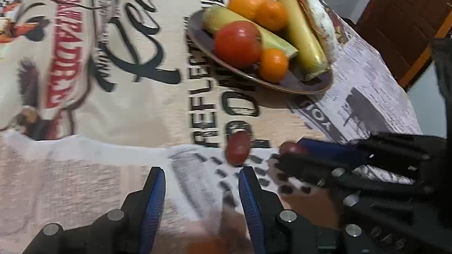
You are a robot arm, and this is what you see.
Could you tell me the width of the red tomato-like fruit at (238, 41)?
roughly 1.7 in
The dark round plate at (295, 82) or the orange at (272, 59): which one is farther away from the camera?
the dark round plate
